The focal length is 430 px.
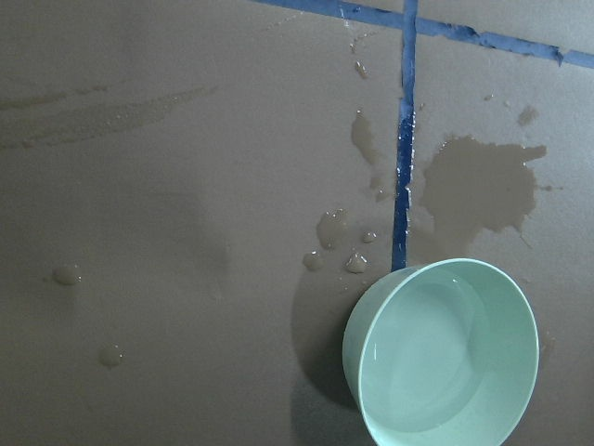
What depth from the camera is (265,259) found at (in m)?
0.245

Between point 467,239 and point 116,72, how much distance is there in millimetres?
234

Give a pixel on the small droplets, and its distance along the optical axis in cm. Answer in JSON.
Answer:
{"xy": [334, 228], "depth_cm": 25.8}

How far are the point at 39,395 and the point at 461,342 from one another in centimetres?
24.2

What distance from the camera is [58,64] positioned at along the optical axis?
207mm

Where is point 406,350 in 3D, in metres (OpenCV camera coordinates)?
(0.068, 0.077, 0.267)

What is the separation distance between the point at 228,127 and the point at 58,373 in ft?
0.498

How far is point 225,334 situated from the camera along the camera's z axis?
9.43 inches

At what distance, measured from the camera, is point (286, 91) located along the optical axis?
0.245 m

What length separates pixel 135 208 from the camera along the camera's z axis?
22.2 cm

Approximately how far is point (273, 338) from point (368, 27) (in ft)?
0.633

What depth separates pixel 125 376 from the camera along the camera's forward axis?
0.733 ft

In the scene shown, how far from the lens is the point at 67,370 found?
21.4 cm

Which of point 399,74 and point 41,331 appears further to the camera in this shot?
point 399,74

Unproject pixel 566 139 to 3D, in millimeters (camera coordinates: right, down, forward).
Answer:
(197, -63, 315)

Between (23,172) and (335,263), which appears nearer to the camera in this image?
(23,172)

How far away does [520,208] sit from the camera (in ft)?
0.996

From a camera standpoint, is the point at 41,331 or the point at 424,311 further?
the point at 424,311
